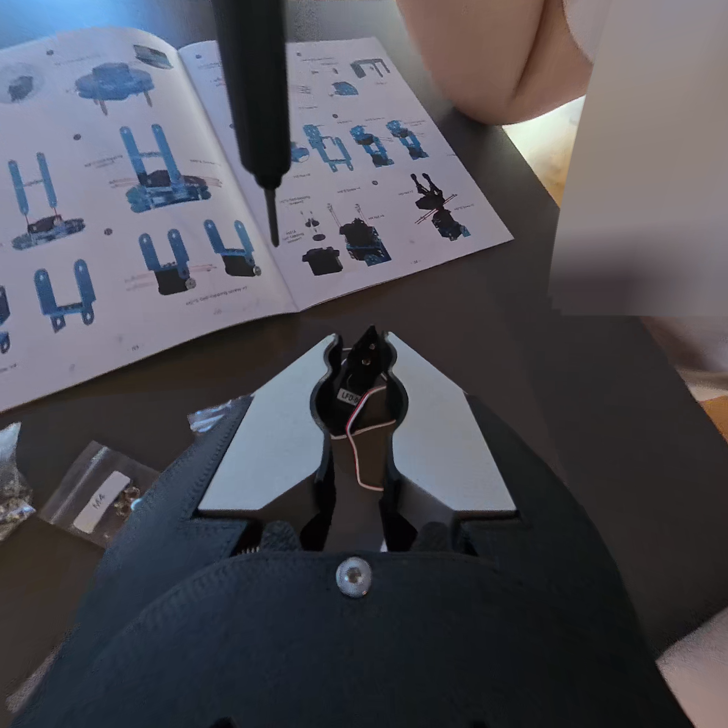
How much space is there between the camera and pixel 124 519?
0.532 feet

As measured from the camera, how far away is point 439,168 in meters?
0.293

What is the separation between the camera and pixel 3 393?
0.561ft

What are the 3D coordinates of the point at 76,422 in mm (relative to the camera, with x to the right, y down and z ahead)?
(-163, 33, 173)

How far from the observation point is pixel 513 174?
1.016 ft

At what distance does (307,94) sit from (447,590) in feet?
1.267

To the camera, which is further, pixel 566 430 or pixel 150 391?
pixel 566 430

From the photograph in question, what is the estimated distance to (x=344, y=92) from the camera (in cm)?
30.3

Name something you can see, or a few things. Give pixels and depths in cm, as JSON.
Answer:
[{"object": "small black servo motor", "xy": [364, 378], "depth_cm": 16.8}, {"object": "black screwdriver", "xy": [254, 94], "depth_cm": 7.9}, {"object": "open instruction booklet", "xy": [157, 189], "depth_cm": 21.7}, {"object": "dark table", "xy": [492, 354], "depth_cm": 23.7}]

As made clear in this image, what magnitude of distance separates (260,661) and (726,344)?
333 mm

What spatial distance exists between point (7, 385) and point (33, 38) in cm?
30.2

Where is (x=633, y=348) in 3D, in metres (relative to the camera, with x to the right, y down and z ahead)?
(0.233, -0.013, 0.264)

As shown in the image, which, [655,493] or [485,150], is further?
[485,150]

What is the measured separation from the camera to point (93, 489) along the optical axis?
0.538ft

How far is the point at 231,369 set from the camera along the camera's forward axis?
0.198 m

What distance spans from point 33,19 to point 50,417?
352mm

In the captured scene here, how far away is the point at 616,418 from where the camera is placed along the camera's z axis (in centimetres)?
23.8

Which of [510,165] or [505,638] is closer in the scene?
[505,638]
